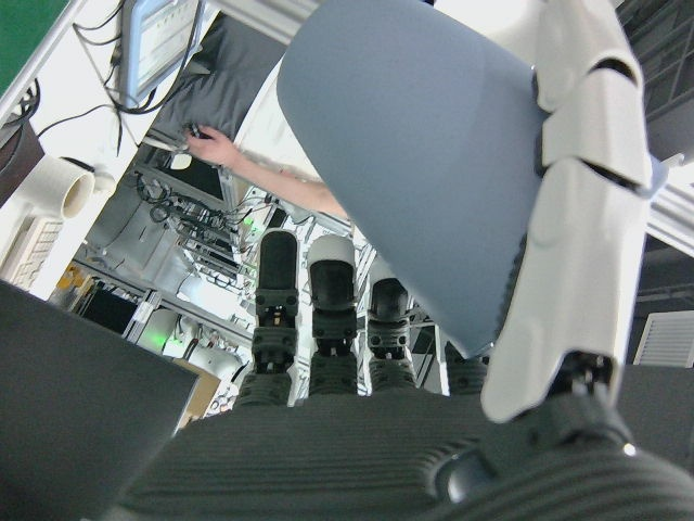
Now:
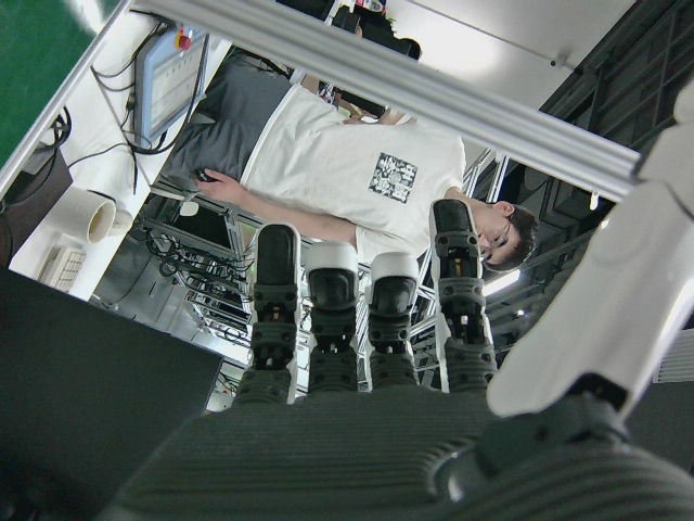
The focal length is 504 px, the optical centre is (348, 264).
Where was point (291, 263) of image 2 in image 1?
moved
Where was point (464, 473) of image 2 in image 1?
on the gripper
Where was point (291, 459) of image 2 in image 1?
on the gripper
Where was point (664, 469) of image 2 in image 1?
on the gripper
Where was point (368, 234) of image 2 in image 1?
hidden
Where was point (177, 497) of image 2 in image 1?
on the gripper
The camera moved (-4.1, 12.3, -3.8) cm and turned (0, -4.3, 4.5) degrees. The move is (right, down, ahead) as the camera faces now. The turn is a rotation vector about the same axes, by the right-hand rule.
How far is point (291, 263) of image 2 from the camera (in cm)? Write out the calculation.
Match in image 1: it moved, so can't triangulate
Estimated depth ≈ 19.5 cm
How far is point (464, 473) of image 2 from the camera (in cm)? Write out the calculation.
Match in image 1: it moves with the camera, so can't triangulate
Estimated depth ≈ 9.9 cm
